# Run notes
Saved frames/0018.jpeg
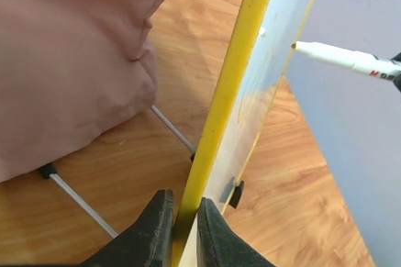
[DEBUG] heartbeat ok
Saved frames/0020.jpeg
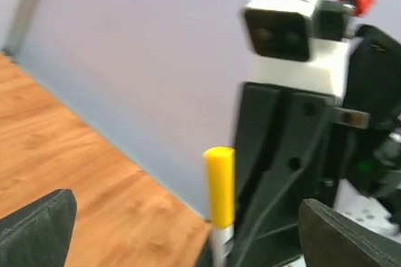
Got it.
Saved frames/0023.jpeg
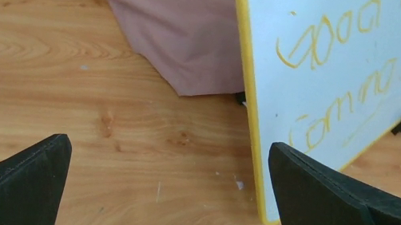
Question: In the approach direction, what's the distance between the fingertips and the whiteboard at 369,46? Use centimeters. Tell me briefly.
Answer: 16.2 cm or so.

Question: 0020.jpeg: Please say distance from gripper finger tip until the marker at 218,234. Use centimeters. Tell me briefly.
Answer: 5.3 cm from the fingertips.

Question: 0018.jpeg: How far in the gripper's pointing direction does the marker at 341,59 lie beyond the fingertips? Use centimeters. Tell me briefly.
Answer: Roughly 7.3 cm.

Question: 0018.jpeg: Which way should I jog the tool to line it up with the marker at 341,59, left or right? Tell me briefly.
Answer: The marker at 341,59? right.

